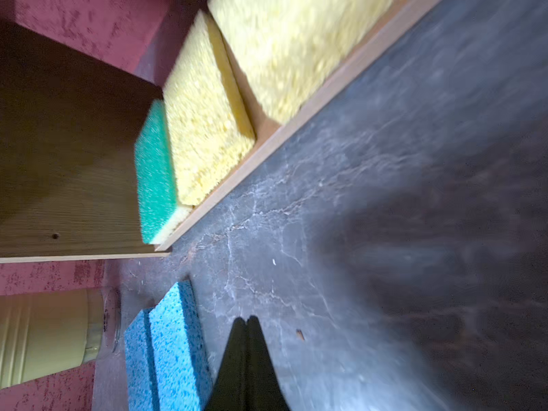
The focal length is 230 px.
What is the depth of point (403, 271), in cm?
9.5
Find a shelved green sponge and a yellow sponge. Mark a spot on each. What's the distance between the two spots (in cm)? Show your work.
Shelved green sponge: pixel (162, 213), depth ≈ 19.2 cm
Yellow sponge: pixel (210, 130), depth ≈ 15.2 cm
Difference in the image plane ≈ 6.9 cm
Depth difference = 19.2 − 15.2 = 4.0 cm
Straight-line distance = √(difference in the image plane² + depth difference²) = √(6.9² + 4.0²) = 8.0 cm
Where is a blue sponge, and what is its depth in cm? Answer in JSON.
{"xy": [181, 360], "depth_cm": 19.5}
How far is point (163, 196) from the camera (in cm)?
19.1
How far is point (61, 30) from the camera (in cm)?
43.6
